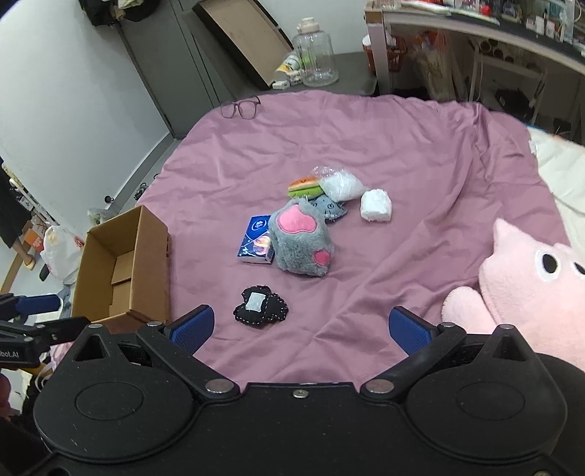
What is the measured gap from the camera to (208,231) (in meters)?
0.465

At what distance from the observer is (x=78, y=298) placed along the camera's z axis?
0.342 metres

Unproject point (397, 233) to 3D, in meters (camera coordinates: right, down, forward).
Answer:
(0.135, -0.011, 0.364)

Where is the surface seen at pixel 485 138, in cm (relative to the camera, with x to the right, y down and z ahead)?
(38.2, -21.3, 44.0)

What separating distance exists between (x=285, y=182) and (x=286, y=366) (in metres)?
0.321

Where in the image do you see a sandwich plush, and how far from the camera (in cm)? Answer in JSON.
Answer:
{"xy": [305, 186], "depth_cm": 41.4}

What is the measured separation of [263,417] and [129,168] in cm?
177.3

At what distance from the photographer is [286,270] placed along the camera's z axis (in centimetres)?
36.8

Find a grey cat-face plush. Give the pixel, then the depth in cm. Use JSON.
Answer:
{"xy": [331, 207], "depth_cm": 39.8}

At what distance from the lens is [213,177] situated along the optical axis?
1.815 feet

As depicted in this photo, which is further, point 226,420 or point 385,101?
point 385,101

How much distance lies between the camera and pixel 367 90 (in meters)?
0.694

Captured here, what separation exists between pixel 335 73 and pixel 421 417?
35.61 inches

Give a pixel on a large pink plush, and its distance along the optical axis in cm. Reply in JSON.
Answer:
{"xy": [530, 293], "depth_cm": 22.0}

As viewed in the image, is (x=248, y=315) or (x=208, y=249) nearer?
(x=248, y=315)

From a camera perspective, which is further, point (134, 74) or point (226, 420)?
point (134, 74)

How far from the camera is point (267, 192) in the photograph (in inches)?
19.20

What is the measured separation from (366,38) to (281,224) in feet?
2.343

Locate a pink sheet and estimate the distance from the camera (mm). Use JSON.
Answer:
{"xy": [365, 146], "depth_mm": 492}

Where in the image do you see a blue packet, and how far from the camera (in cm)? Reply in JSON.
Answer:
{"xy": [256, 245], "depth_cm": 39.2}

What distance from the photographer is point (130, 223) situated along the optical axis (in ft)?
1.403

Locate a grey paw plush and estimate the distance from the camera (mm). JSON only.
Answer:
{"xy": [301, 239], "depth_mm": 322}

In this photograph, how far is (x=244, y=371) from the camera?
311 mm
